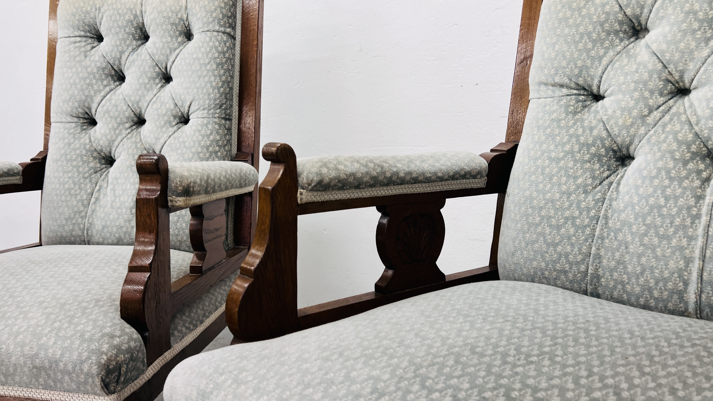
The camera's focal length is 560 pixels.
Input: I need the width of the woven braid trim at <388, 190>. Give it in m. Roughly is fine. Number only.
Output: 0.01
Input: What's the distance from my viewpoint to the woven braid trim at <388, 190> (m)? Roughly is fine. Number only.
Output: 0.75
